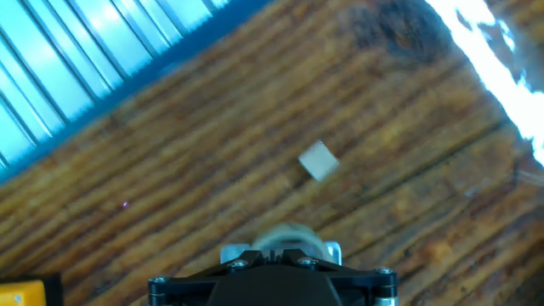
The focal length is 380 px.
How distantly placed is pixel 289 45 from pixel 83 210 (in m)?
0.285

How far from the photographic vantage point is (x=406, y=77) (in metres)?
0.422

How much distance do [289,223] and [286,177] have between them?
0.051 m

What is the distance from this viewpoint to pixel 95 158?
1.361 feet

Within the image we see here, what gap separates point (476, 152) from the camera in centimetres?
42.3

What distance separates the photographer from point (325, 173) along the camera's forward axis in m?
0.387

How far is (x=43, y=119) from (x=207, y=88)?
7.03 inches

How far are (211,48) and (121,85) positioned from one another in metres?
0.104

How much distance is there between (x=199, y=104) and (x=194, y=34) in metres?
0.075

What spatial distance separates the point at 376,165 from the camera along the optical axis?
42.1 centimetres

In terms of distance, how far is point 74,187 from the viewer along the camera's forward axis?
0.414m

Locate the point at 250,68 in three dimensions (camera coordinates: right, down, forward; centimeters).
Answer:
(-2.7, -9.8, 41.8)

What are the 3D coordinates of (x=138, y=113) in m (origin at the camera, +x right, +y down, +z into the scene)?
(-0.148, -0.049, 0.416)

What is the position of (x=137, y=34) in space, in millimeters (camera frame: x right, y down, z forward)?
(-149, -134, 416)

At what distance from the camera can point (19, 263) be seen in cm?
41.3

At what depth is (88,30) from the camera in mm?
415

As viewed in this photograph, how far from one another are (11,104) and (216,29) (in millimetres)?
235

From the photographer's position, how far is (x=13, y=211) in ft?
1.355
